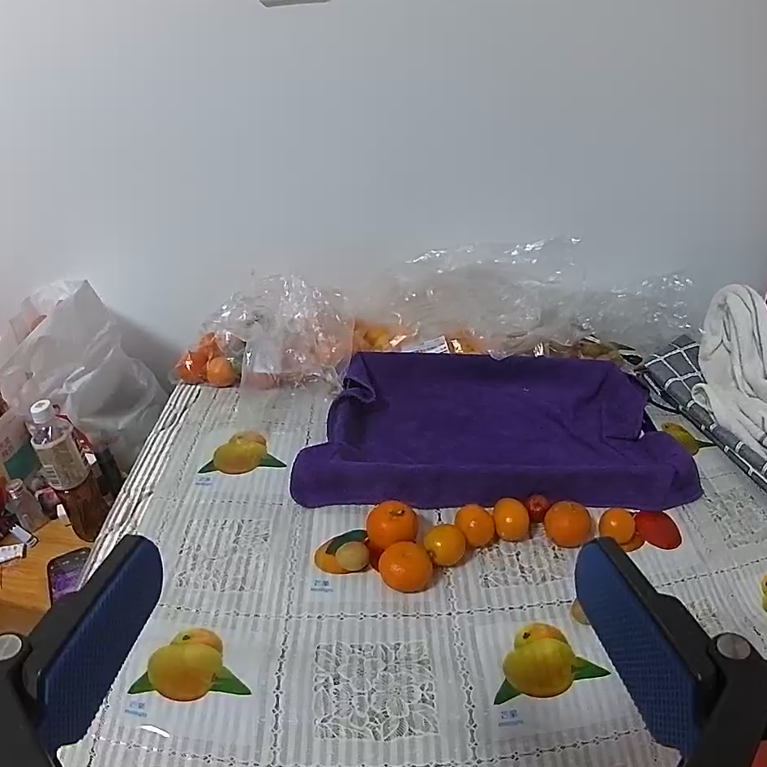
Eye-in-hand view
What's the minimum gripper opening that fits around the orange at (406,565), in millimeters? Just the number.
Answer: 40
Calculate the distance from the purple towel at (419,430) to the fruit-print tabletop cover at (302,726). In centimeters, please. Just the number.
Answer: 32.4
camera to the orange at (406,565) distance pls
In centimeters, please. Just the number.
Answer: 35.1
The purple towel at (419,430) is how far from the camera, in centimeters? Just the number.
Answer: 52.0
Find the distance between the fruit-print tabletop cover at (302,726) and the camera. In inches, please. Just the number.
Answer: 10.4
